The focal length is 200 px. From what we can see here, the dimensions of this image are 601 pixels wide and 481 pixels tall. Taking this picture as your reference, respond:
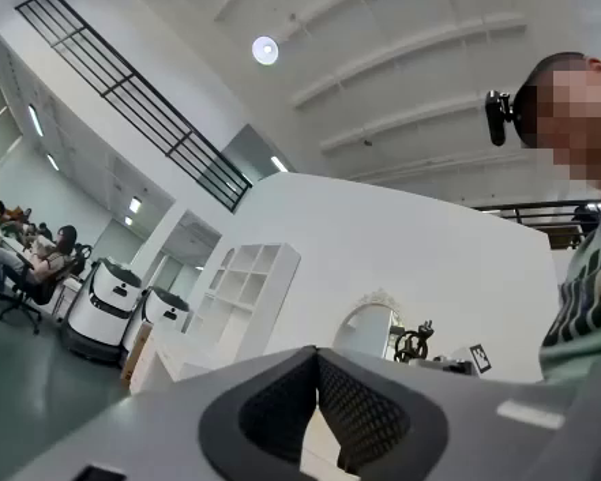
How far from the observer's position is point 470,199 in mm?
5042

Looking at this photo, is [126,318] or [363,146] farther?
[363,146]

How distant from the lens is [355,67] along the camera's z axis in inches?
142.03

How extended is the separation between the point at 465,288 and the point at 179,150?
4210mm

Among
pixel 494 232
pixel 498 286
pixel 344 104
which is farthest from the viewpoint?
pixel 344 104

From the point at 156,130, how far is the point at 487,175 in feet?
24.626

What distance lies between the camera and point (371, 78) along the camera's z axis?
3759 mm

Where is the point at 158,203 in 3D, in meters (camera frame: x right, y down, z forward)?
(-2.963, -0.782, 3.844)

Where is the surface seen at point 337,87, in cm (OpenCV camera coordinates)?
(83.2, -361.7, 420.5)

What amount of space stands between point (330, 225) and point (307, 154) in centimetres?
418.2

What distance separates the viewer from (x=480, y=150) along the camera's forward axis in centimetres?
392.9

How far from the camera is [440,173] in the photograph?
15.984 feet

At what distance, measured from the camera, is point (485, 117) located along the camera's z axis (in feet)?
10.719

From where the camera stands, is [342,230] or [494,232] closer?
[494,232]

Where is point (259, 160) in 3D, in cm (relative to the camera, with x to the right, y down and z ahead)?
(-124.7, -244.2, 600.2)

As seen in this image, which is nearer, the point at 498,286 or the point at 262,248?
the point at 498,286

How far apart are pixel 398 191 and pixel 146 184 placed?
4145mm

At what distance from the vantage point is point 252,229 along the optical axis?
2952 millimetres

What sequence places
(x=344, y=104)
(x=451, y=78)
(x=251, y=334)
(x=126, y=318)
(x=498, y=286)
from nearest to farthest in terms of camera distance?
(x=498, y=286) → (x=251, y=334) → (x=126, y=318) → (x=451, y=78) → (x=344, y=104)

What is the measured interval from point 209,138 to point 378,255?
3830 mm

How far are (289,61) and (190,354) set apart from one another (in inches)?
224.46

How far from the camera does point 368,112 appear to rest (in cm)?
446.3

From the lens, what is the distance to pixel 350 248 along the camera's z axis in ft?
5.484
